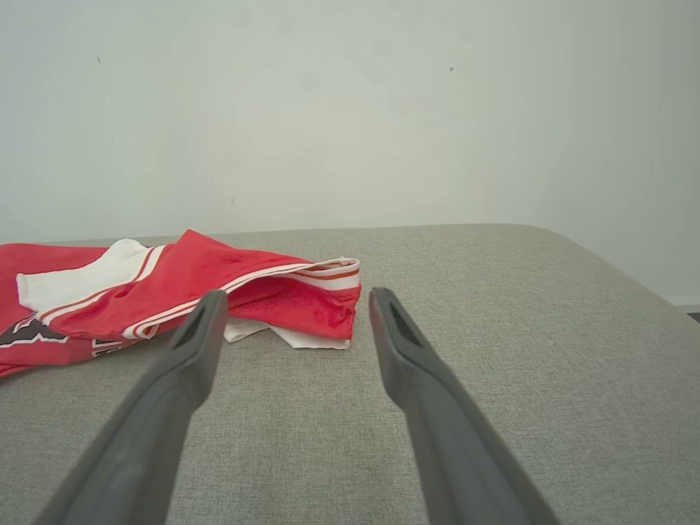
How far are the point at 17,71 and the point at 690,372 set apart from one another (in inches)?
37.08

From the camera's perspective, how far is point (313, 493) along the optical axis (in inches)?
7.10

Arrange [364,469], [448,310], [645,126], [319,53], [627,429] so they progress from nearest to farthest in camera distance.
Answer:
[364,469] → [627,429] → [448,310] → [319,53] → [645,126]

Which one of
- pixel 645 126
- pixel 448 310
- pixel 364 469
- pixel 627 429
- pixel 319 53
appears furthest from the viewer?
pixel 645 126

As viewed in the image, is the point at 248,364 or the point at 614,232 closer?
the point at 248,364

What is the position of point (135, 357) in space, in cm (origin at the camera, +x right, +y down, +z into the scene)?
(-16.7, 7.4, 25.8)

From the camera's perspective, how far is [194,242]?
0.291 metres

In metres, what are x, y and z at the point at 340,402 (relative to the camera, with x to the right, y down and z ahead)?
(-0.006, 0.093, 0.230)

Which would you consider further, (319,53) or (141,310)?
(319,53)

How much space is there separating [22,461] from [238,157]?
55.4 cm

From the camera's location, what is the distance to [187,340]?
8.6 cm

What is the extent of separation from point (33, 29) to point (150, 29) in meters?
0.194

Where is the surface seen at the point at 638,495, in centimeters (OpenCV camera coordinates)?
(15.3, 12.3, 18.9)

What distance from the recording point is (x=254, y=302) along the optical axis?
270mm

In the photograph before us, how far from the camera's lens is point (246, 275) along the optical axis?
0.252 metres

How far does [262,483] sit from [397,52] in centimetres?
63.9

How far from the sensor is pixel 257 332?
28.5cm

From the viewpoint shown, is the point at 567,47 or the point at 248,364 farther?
the point at 567,47

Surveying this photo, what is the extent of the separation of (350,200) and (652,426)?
0.548 metres

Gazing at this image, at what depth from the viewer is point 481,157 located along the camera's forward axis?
0.688 metres

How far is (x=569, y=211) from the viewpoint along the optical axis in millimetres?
747

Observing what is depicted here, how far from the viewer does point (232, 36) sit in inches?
22.53

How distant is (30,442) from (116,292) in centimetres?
12.0
